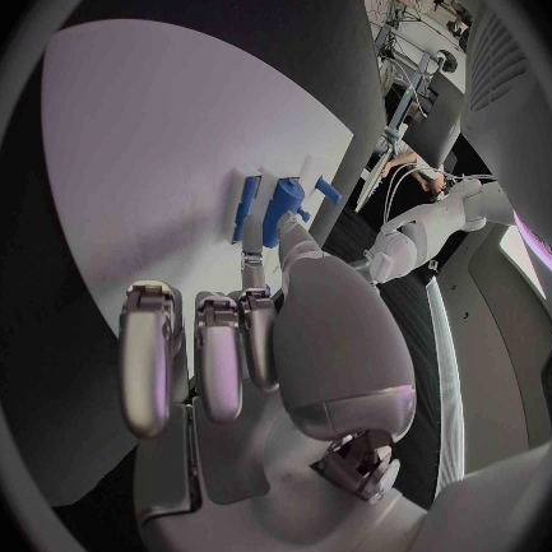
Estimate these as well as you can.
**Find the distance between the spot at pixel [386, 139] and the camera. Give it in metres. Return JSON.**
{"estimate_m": 1.017}

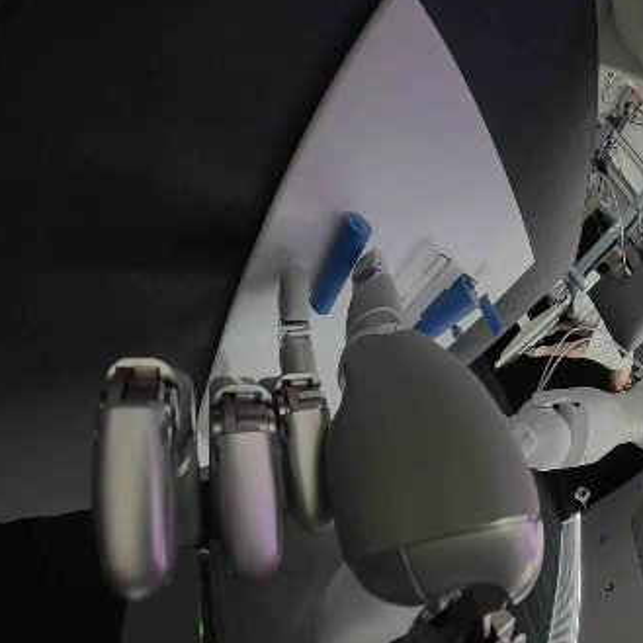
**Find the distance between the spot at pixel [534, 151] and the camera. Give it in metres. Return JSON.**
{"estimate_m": 0.147}

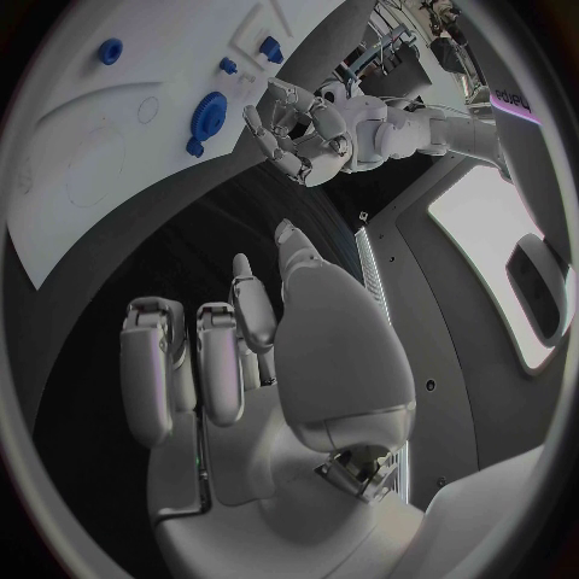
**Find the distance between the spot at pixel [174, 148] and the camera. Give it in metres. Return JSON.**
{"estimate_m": 0.152}

